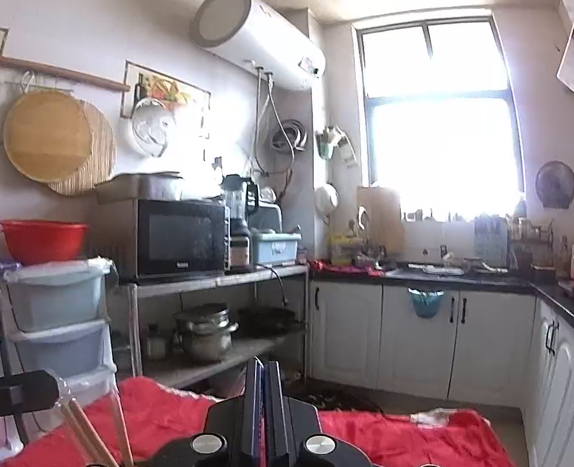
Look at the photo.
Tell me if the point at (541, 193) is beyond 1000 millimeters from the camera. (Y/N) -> Y.
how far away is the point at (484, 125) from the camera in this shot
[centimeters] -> 212.7 centimeters.
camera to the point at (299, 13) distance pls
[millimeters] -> 2375 millimeters.
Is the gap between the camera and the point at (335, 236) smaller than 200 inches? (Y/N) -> Y.
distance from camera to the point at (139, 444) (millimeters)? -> 489 millimeters.
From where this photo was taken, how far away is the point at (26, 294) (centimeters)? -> 74.0 centimeters.
